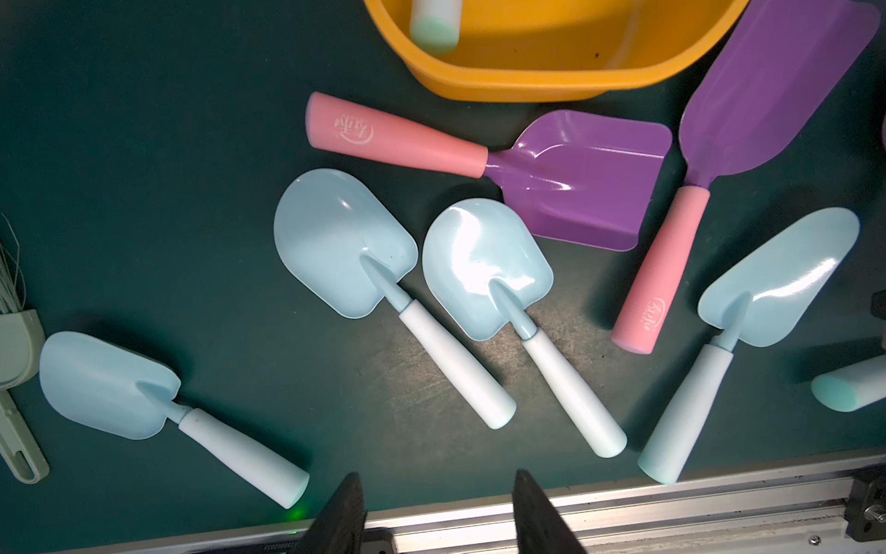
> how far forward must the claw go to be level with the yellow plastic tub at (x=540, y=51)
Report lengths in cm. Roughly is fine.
16 cm or so.
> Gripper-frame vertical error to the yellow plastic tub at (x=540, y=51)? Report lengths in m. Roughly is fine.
The gripper should go 0.12 m up.
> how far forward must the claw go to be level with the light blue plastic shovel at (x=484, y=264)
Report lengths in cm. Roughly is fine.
13 cm or so.
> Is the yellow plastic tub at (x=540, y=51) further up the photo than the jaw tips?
Yes.
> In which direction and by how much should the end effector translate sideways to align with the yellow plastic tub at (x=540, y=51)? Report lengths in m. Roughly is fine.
0.06 m right, roughly.
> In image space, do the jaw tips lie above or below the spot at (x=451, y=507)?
In the picture, the jaw tips are above the spot at (x=451, y=507).
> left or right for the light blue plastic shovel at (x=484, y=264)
My answer: right.
